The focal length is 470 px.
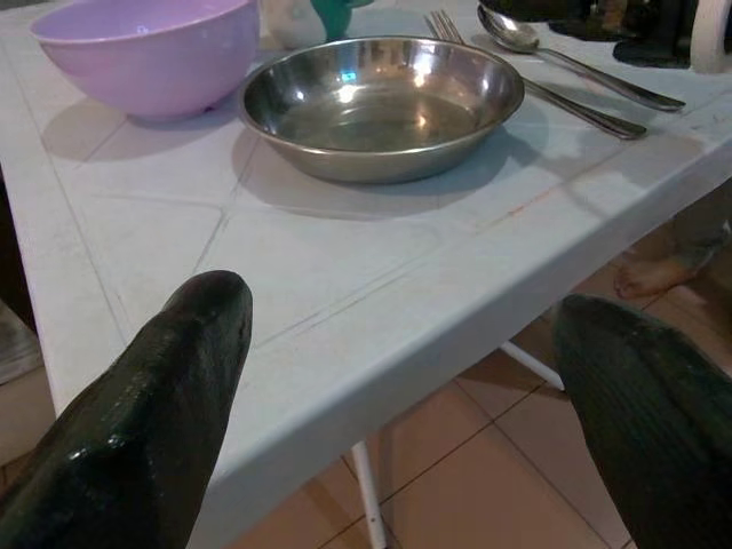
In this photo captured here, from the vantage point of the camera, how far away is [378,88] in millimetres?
318

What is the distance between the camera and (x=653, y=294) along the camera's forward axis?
1107mm

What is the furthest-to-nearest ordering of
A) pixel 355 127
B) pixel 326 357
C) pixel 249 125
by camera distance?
pixel 355 127 > pixel 249 125 > pixel 326 357

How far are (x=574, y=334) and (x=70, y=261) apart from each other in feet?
0.737

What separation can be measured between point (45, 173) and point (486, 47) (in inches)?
13.04

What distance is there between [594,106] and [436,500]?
0.736m

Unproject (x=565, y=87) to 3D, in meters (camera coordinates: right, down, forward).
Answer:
(0.134, -0.126, 0.316)

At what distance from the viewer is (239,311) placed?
9.3cm

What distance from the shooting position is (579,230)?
21.4 centimetres

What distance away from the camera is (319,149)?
0.733ft

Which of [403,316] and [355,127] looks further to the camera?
[355,127]

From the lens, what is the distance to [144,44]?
0.845ft

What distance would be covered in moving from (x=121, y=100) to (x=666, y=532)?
1.101 ft

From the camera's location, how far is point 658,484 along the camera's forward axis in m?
0.066

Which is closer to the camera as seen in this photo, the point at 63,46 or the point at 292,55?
the point at 63,46

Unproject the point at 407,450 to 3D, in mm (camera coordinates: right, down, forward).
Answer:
(74, 340, 886)

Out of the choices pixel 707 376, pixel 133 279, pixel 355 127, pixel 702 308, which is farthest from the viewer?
pixel 702 308

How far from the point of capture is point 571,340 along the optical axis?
9.2cm

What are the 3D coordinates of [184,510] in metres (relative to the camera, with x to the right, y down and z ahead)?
(-0.027, 0.035, 0.068)

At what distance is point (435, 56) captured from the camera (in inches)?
12.15

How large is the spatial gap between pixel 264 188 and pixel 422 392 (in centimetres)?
14.0

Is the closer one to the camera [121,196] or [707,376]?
[707,376]

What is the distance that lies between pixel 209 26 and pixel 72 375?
20.6 centimetres
